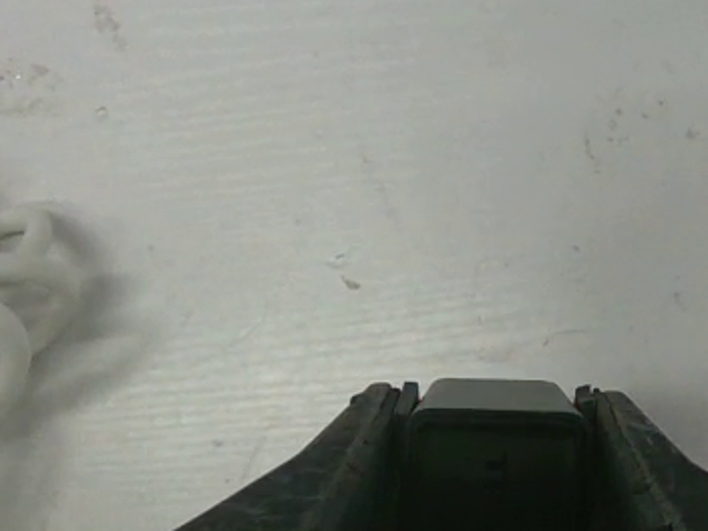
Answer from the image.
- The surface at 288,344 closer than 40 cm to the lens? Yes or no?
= Yes
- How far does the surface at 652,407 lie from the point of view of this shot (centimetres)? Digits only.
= 23.2
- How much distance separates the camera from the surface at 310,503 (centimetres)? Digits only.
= 9.2
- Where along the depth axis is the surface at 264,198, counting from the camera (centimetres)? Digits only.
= 26.4
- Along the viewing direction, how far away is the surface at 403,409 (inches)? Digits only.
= 5.2
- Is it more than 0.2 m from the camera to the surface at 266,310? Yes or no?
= Yes
